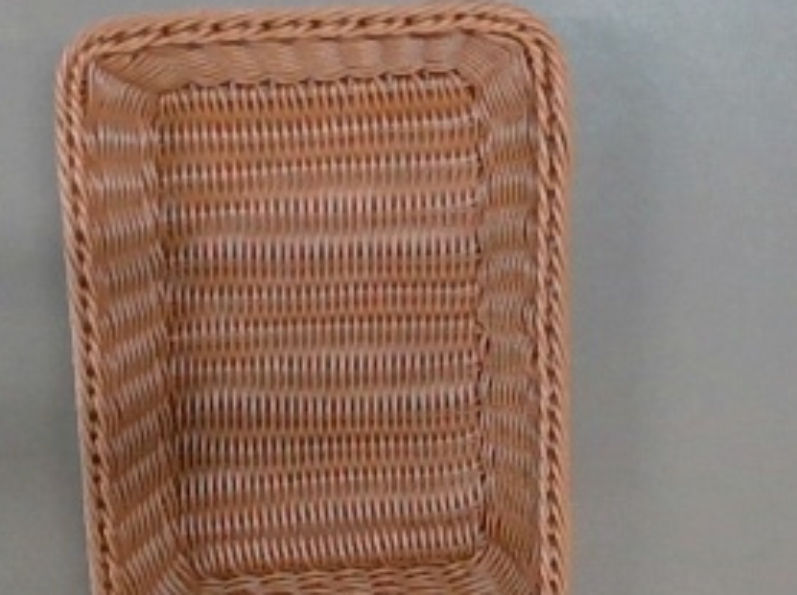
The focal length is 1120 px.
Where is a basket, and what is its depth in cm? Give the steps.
Pixel: (312, 196)
Endpoints: (77, 352), (566, 334)
Size in the image = sqrt((566 - 77)^2 + (352 - 334)^2) = 489 px
Actual size: about 24.2 cm
Distance = focal length * actual size / size in the image = 1120 * 24.2 / 489 = 55.4 cm
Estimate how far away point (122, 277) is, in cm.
57.2
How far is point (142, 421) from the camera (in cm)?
59.8
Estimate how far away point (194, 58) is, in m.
0.553
